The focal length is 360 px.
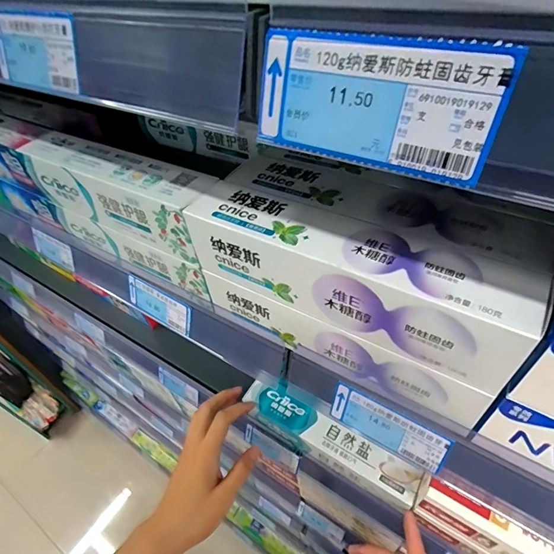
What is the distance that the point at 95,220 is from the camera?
0.342m

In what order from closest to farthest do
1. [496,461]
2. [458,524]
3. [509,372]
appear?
[509,372], [496,461], [458,524]

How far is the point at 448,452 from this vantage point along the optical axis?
0.806 feet

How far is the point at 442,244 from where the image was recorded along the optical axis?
201 millimetres

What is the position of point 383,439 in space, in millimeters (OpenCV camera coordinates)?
(79, 121, 270)

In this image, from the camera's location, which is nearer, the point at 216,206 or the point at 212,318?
the point at 216,206

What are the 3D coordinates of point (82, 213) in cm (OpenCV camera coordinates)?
(-18.7, -6.1, 34.9)

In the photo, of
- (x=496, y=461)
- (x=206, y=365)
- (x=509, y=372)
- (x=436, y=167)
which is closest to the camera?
(x=436, y=167)

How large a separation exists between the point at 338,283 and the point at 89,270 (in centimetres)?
34.7

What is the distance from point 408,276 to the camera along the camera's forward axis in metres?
0.185

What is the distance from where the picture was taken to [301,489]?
1.951 feet

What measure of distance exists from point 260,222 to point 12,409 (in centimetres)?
205.3

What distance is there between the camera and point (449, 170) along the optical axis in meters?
0.116

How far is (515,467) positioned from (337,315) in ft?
0.472

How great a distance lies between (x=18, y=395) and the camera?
1785mm

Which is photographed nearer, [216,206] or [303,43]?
[303,43]

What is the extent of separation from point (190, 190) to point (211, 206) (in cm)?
2.9

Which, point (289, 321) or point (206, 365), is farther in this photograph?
point (206, 365)

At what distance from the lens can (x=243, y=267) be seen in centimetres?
24.7

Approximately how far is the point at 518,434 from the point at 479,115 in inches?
7.20

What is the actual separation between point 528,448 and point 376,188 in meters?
0.178

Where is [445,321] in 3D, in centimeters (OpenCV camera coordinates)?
(8.3, 2.2, 17.8)

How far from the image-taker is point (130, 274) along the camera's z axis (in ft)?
1.241
